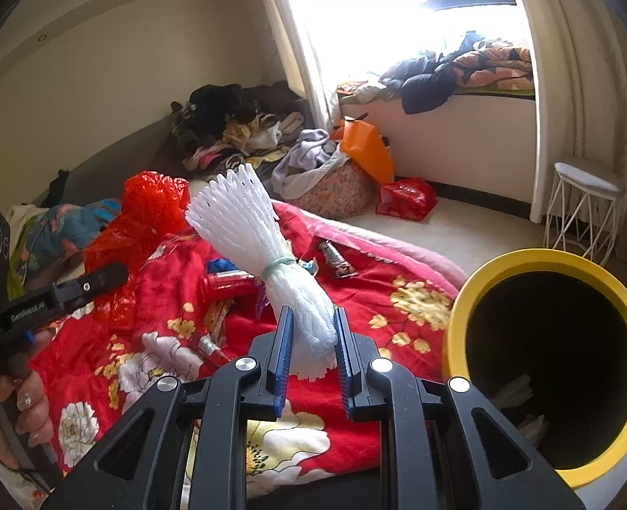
How far is the point at [313, 49] from me, looking through this camera (m)? Leave out the unit.
1.37
What distance is the point at [489, 294] from the camera at (m)? Leave out the unit.
0.22
Check: the point at [376, 221] nearer than 3 meters to camera? Write 1 for yes and 0 for no.
1
depth from camera for the point at [248, 76]
[m] Leave out the unit.
2.09
Estimate the camera's range to the point at [98, 221]. [m] Leave out the unit.
1.12
0.6 meters: is the point at [341, 193] farther than that from the camera? Write 1 for yes and 0 for no.
1
Say the depth of the point at [149, 137]. [m] Leave out the unit.
1.66
Could you tell me how far apart the point at [489, 294] and the point at [341, 193] really are (m)? Leave out the unit.
1.27
